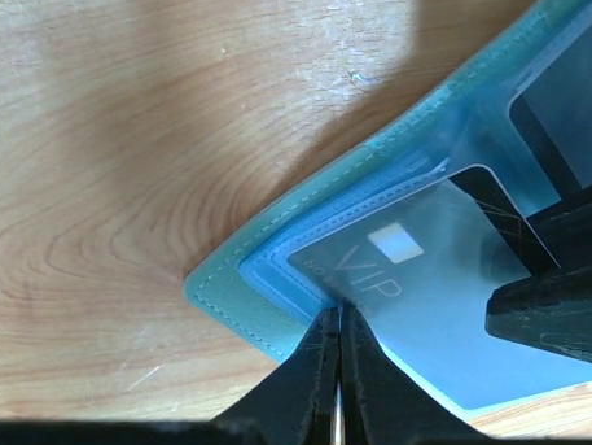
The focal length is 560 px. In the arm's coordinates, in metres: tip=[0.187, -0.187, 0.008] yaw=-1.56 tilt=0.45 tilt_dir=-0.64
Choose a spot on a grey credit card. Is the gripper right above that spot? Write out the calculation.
Grey credit card: at (419, 261)
Going straight down, the gripper lands at: (332, 305)
Offset right in the picture ~ 0.018 m
Offset up in the picture ~ 0.018 m
Picture right, in the arm's axes = (cos(yaw), sin(yaw)) = (cos(-1.56), sin(-1.56)) = (0.011, -1.000)
Picture up, in the arm's axes = (-sin(yaw), cos(yaw)) = (1.000, 0.011)
Move = offset right * picture right + offset up * picture up = 0.018 * (0.011, -1.000) + 0.018 * (1.000, 0.011) = (0.018, -0.018) m
Goal = tip + move = (0.187, -0.187) + (0.018, -0.018) = (0.205, -0.205) m
Length of the move = sqrt(0.018**2 + (-0.018)**2) = 0.025 m
Lined up (within 0.02 m)? 0.025 >= 0.02, so no
